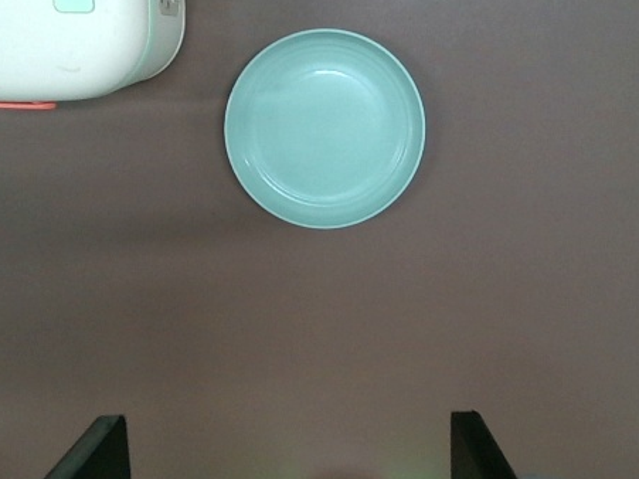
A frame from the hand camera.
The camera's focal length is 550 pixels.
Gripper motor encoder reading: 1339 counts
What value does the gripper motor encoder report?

1339 counts.

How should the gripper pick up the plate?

It should grasp the plate gently by its rim and keep it level while lifting.

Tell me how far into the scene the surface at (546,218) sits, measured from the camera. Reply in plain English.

It's 23.1 inches away.

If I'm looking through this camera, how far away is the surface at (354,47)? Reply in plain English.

I'd say 20.3 inches.

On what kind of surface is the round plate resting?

A plain brownish-grey surface.

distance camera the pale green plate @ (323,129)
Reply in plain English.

Approximately 21.7 inches.

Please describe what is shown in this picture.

A pale green round plate lies on a brownish-grey surface, with part of a white and mint-coloured object at the upper left and two dark gripper fingers at the bottom edge.

